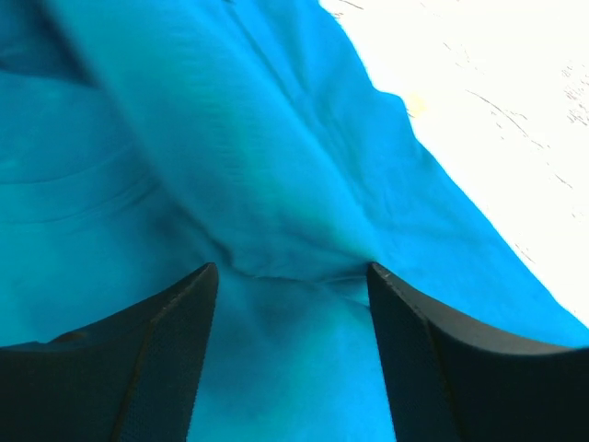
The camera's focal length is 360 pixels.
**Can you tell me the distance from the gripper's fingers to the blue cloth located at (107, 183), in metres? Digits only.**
0.091

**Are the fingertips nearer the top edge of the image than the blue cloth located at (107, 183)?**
no

